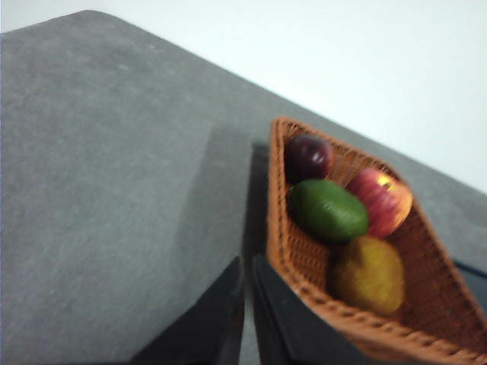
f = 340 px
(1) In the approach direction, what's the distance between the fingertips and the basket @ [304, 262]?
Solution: around 168 mm
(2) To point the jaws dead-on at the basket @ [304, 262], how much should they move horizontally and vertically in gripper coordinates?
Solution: 50 mm to the right, 110 mm down
